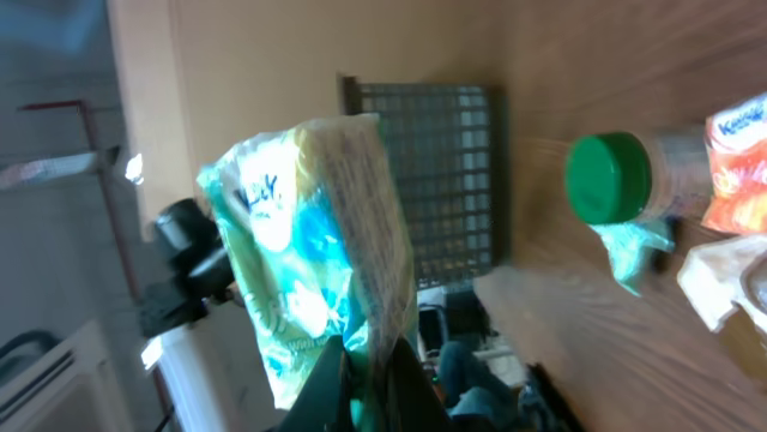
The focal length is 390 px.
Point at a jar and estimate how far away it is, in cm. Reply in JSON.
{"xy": [638, 178], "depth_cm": 25.4}
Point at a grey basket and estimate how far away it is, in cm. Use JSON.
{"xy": [435, 115], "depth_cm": 64.7}
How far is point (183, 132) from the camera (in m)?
1.023
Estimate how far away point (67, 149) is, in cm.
303.4
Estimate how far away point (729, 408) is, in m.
0.267
